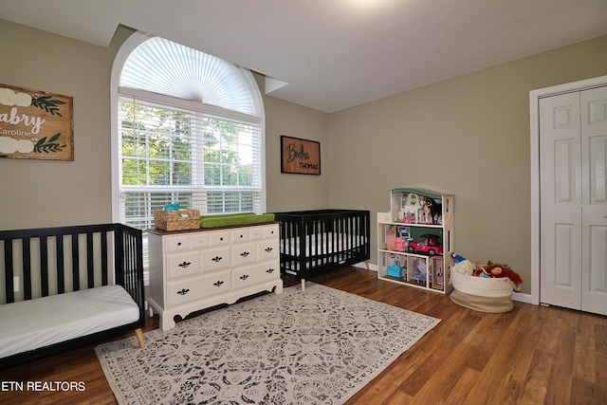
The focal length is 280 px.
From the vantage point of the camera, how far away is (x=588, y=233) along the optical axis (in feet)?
7.90

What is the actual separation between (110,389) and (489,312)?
286 cm

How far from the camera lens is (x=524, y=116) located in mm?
2689

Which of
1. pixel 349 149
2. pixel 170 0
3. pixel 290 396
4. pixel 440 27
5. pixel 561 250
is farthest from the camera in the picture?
pixel 349 149

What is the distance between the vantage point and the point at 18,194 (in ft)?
6.80

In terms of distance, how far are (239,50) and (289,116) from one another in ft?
4.74

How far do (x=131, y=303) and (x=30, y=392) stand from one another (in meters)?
0.61

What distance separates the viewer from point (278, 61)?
271 centimetres

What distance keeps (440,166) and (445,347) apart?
2.05 metres

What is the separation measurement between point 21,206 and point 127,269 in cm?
86

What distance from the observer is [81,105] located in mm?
2312

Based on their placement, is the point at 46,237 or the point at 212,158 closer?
the point at 46,237

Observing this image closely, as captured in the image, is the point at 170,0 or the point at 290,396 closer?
the point at 290,396

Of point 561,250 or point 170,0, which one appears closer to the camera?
point 170,0

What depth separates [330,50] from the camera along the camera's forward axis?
250cm

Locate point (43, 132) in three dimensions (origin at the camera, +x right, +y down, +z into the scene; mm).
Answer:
(-1980, -534, 2146)

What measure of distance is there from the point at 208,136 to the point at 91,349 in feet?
6.99

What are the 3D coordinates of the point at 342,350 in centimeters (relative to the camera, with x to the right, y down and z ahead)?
(26, 99, 189)

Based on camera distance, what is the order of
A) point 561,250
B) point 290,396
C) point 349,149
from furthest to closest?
point 349,149
point 561,250
point 290,396

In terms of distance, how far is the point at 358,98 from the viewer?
3.76 meters

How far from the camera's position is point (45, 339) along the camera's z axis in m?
1.58

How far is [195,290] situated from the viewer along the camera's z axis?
2.36 m

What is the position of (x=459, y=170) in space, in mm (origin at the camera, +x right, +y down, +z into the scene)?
(1733, -358, 3135)
